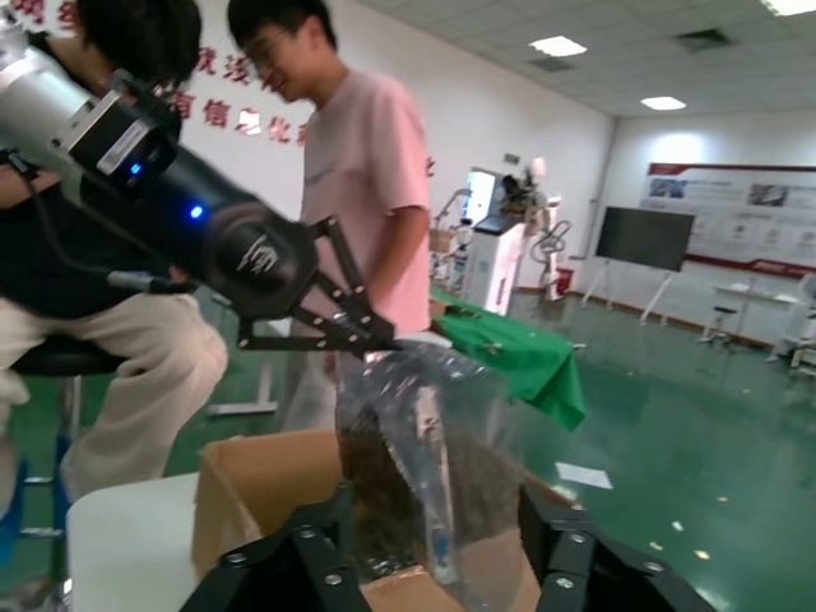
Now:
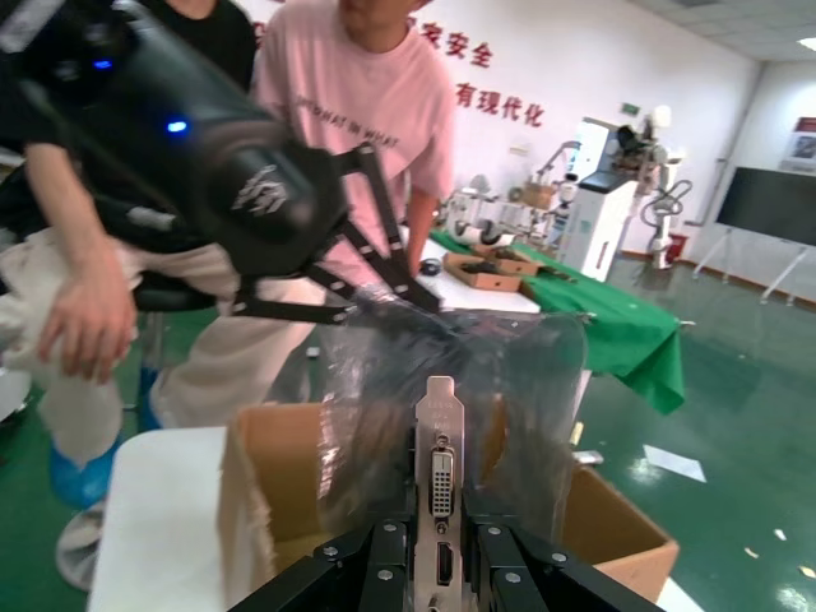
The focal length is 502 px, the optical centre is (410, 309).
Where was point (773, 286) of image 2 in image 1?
[648, 309]
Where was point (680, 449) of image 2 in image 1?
[587, 462]
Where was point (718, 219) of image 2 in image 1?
[597, 253]
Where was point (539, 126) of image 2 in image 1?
[432, 176]
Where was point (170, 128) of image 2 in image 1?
[191, 213]
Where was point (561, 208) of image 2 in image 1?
[460, 251]
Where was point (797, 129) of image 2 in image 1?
[650, 173]
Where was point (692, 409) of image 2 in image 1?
[593, 424]
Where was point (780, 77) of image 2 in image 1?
[630, 130]
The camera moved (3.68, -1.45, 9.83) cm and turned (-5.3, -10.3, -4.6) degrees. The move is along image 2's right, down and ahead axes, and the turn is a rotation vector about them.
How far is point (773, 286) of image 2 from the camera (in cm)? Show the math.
Same point in image 1: (648, 309)
Lens distortion: small
Without the rotation = (648, 309) rotated by (5.3, 10.3, 4.6) degrees = (772, 285)
Shift in x = 772 - 773 = -1 px, too small to triangulate
Depth by eye ~ 612.6 cm
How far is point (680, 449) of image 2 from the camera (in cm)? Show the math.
Same point in image 1: (587, 462)
Lens distortion: small
Without the rotation = (587, 462) rotated by (5.3, 10.3, 4.6) degrees = (678, 441)
Shift in y = 441 - 449 = -8 px, too small to triangulate
Depth by eye ~ 245.0 cm
